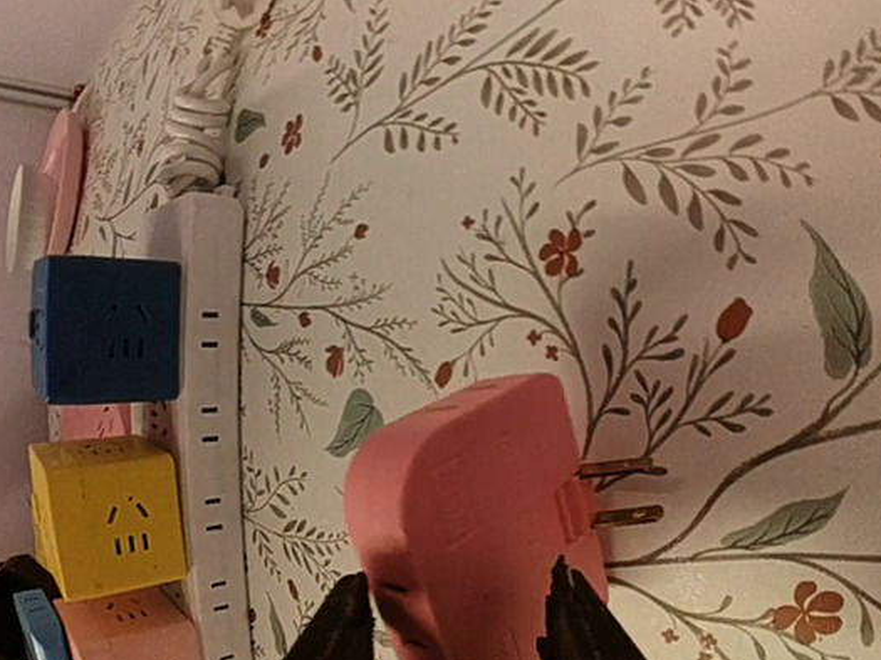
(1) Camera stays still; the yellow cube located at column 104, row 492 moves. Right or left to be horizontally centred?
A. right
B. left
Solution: A
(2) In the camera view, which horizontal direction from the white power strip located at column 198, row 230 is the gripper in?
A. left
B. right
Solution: B
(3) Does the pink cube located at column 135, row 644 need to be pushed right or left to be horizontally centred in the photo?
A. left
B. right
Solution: B
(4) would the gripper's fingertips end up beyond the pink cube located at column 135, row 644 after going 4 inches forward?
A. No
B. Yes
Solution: B
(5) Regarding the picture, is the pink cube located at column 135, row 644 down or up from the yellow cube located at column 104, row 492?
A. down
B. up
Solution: A
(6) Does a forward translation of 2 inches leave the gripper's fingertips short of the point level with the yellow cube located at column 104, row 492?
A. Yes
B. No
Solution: A
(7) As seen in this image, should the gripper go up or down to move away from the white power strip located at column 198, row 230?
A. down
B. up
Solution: A
